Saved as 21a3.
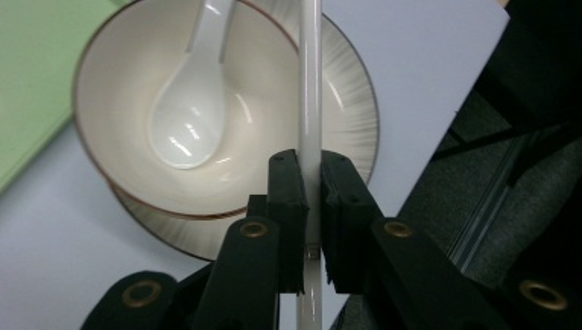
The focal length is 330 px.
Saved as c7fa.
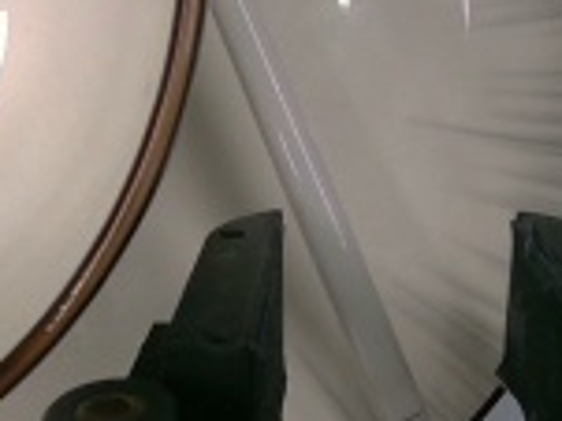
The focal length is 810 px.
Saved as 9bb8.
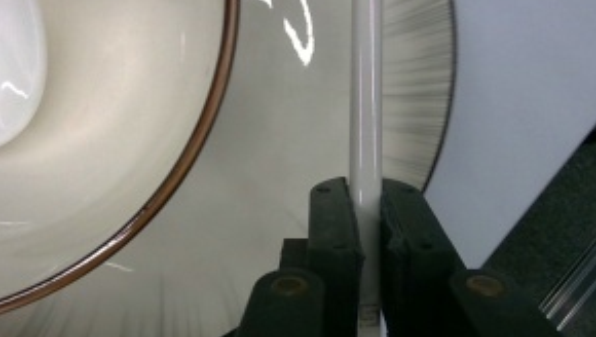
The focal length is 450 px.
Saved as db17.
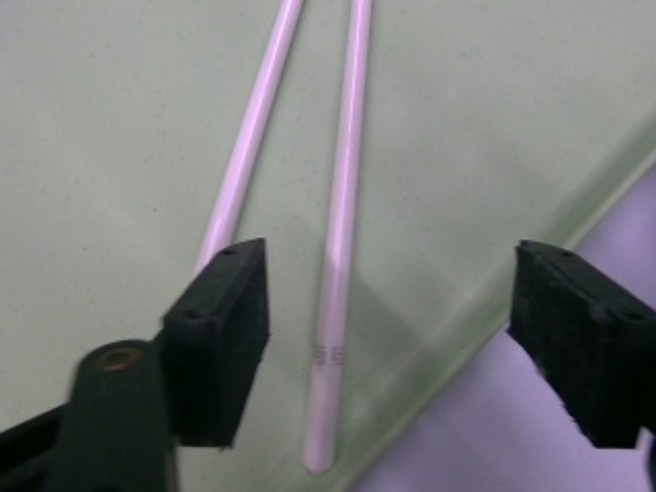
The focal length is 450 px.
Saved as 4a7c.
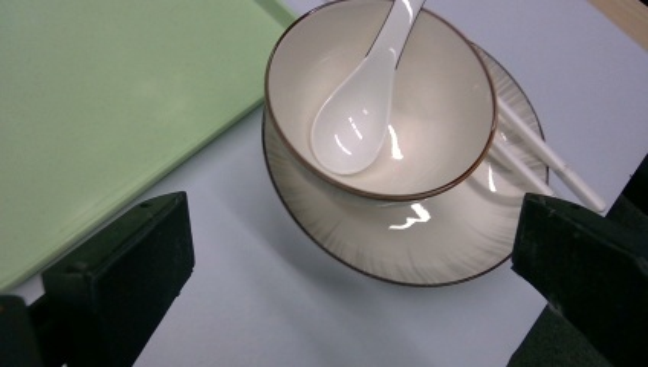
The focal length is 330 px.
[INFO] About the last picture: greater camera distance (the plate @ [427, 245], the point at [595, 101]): the point at [595, 101]
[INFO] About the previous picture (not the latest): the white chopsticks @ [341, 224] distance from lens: 5.1 inches
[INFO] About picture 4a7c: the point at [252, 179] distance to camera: 8.4 inches
